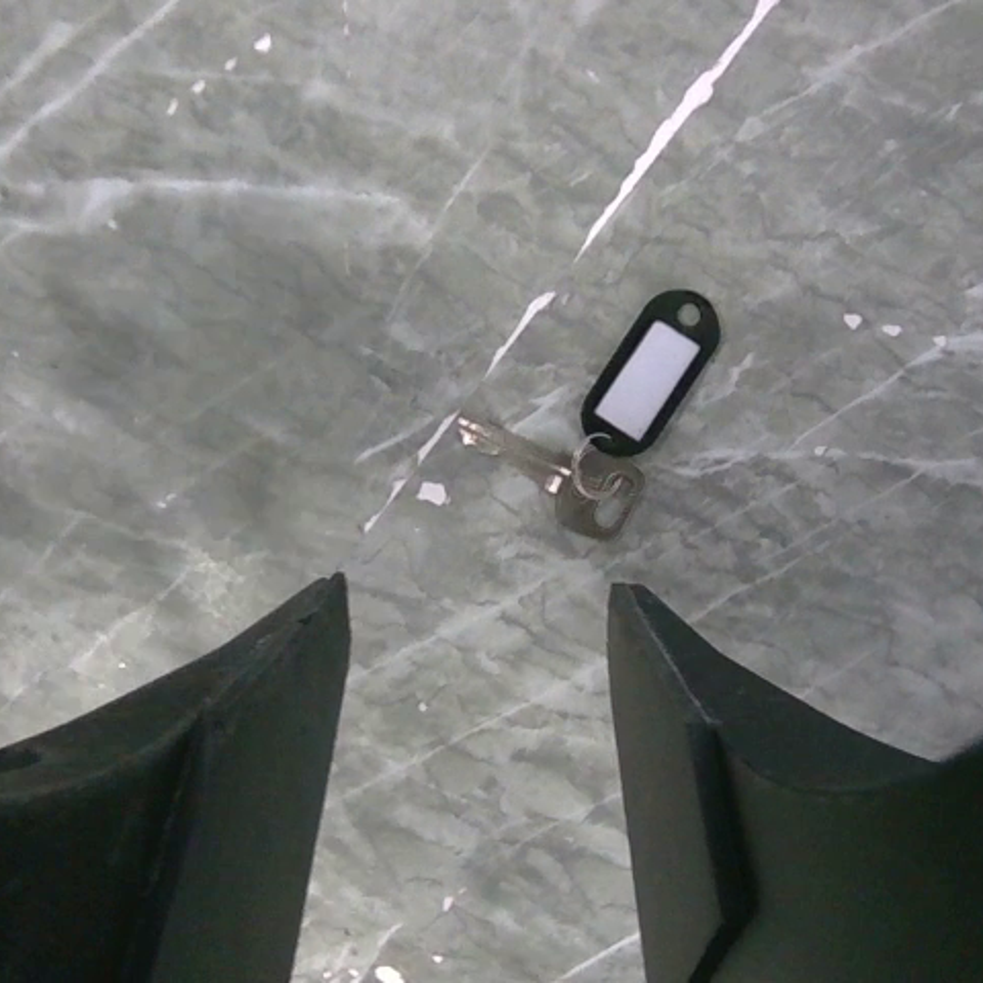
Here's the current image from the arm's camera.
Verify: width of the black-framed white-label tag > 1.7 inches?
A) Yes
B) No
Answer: B)
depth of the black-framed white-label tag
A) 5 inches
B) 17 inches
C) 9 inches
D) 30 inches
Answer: C)
